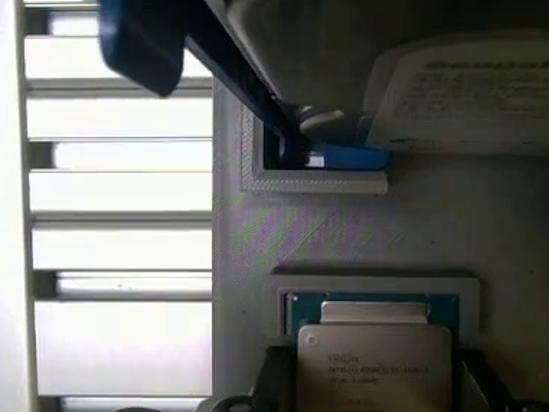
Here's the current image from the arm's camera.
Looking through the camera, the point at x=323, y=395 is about 0.147 m away.
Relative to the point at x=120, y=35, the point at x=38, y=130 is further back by 0.146 m.
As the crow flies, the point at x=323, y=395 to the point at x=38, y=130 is 0.116 m.
